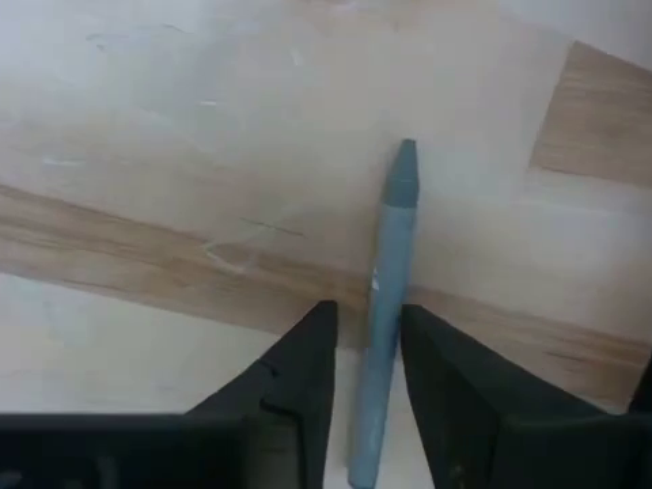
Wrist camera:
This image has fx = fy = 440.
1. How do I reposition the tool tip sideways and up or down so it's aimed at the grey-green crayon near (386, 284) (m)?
Right: 0.003 m, up: 0.013 m
